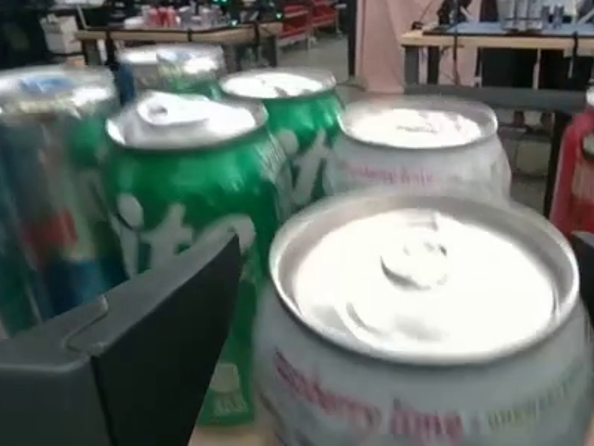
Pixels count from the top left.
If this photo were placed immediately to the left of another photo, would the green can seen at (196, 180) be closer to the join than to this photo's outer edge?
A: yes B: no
B
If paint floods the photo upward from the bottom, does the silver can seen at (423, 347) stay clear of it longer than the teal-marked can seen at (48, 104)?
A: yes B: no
B
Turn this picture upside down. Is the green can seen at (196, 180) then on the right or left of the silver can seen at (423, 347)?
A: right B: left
A
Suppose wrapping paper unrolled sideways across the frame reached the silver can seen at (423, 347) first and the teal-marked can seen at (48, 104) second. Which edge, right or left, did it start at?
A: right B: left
A
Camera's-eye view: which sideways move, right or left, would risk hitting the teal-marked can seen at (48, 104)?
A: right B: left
B
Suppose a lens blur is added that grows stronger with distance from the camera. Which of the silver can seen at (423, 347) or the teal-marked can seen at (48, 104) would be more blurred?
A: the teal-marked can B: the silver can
A
